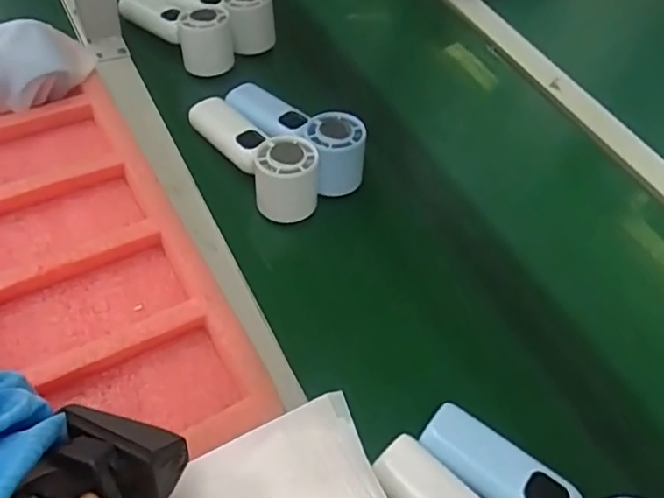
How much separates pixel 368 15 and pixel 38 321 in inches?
31.08

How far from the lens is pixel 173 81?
2.068ft

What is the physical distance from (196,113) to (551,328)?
0.411 meters

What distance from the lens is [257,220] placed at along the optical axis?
0.558 metres

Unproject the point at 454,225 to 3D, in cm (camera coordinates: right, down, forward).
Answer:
(12.4, -2.6, 63.8)

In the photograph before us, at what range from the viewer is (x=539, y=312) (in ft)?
2.094

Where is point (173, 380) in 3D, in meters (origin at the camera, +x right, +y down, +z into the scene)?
(-0.108, 0.088, 0.401)

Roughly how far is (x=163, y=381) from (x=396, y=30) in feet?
2.553

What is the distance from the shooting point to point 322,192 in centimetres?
53.9

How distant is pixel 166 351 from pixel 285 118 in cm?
25.4

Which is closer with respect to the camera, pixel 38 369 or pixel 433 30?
pixel 38 369

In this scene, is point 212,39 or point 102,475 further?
point 212,39

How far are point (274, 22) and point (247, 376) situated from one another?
16.18 inches

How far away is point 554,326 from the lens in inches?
24.95

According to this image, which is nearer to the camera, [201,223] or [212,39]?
[201,223]

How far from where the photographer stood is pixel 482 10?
0.803 m

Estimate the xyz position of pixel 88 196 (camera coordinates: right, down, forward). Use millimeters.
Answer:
(-204, -44, 482)

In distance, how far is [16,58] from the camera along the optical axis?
18.77 inches

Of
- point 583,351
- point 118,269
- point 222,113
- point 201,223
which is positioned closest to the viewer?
point 118,269

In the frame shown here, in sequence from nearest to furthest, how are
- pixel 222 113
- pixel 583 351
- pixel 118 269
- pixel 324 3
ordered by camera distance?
pixel 118 269 → pixel 222 113 → pixel 583 351 → pixel 324 3

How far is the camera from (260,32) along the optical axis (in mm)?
636

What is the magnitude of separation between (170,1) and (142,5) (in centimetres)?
3.5

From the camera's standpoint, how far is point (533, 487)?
1.293 ft
